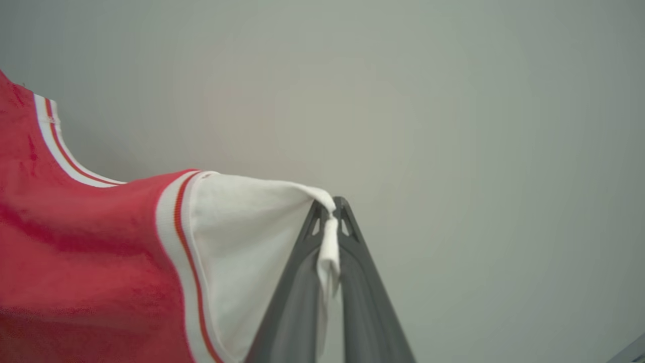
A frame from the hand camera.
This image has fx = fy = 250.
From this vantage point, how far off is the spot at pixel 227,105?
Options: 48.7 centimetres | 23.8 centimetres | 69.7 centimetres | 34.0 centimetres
23.8 centimetres

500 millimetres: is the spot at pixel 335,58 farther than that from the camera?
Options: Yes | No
No

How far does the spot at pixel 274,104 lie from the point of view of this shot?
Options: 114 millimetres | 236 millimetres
236 millimetres

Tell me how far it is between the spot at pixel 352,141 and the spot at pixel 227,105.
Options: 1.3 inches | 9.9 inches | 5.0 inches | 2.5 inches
5.0 inches

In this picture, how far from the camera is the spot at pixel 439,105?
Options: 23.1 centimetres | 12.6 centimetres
23.1 centimetres

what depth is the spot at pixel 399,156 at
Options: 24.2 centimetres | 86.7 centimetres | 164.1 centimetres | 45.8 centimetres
24.2 centimetres

